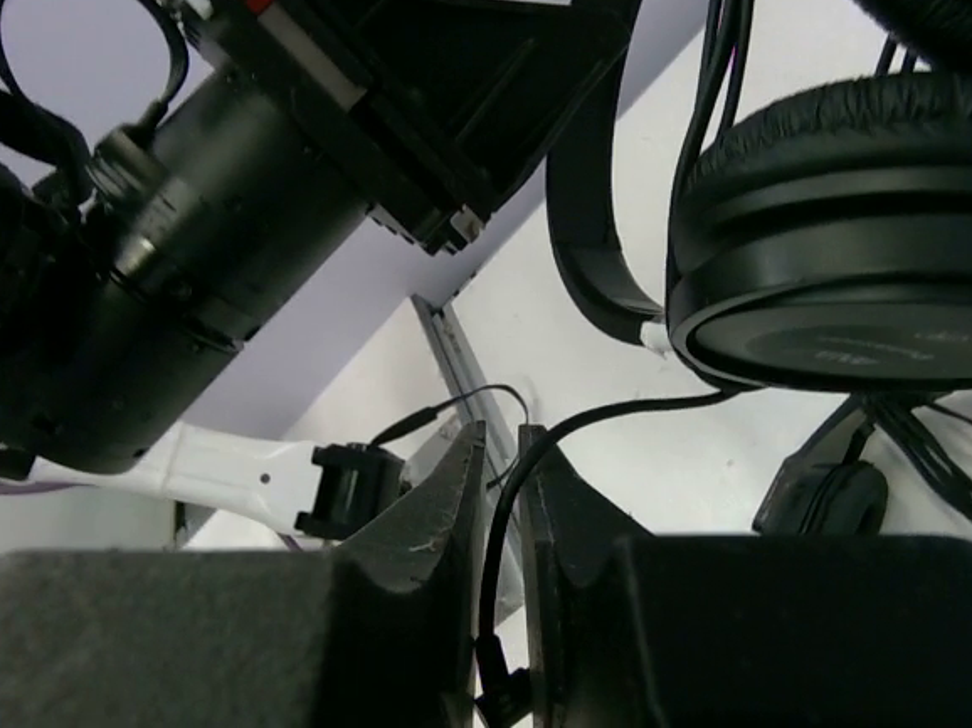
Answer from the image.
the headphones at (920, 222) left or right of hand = right
